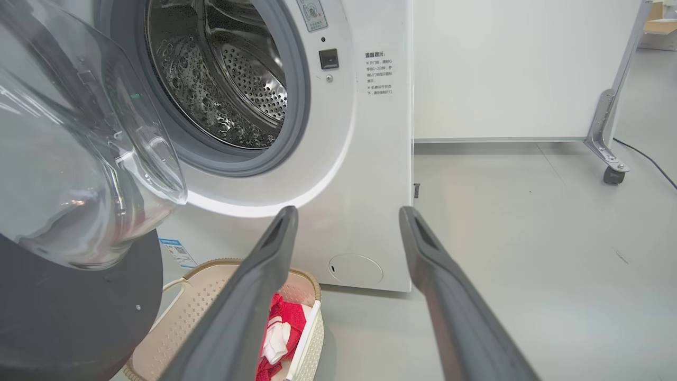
i need the depth for point (x=342, y=108)
(Unit: centimeters)
Answer:
33.9 cm
Quick one: depth of point (x=567, y=350)? (Unit: centimeters)
Answer:
41.6 cm
What's the depth to point (x=436, y=130)? (Unit: centimeters)
Answer:
92.1 cm
